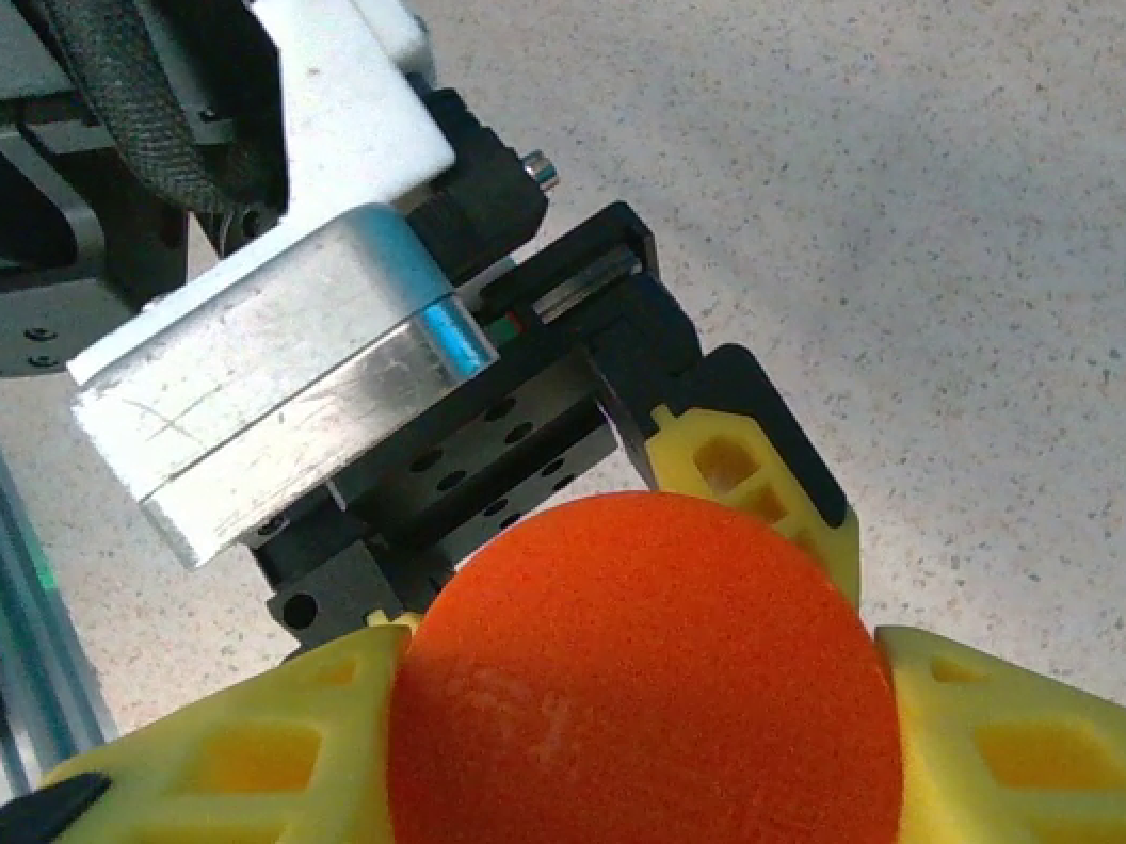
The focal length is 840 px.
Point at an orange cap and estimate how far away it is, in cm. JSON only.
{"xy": [640, 691], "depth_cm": 7.4}
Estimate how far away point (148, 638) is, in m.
0.43
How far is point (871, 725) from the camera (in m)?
0.07
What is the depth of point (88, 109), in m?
0.14
